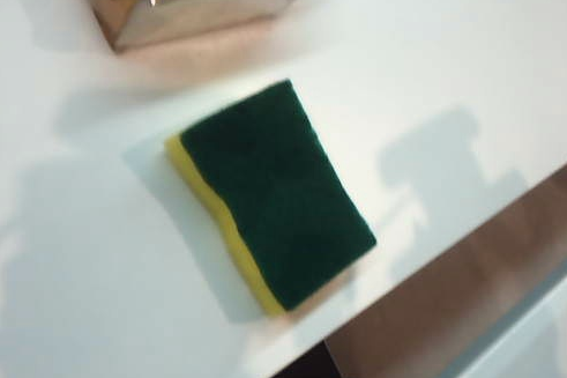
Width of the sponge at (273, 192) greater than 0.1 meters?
no
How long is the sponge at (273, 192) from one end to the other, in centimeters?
10.1 centimeters
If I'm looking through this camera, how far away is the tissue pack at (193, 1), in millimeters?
237 millimeters
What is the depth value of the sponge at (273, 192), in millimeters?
267 millimeters
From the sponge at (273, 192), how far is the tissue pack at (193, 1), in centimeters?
9.3 centimeters
